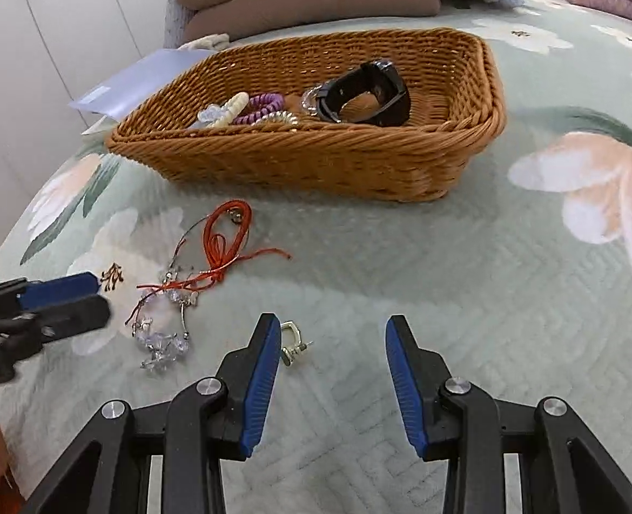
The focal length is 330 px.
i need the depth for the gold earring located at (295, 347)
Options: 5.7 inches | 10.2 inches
5.7 inches
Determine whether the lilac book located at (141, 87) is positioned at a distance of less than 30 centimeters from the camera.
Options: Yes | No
No
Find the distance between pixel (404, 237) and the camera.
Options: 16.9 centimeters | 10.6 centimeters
16.9 centimeters
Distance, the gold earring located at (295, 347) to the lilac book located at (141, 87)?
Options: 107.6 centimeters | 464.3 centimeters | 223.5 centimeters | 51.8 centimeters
51.8 centimeters
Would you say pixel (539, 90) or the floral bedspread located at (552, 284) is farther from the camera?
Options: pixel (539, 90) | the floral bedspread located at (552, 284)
pixel (539, 90)
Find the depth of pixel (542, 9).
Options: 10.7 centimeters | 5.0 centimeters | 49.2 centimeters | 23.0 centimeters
49.2 centimeters
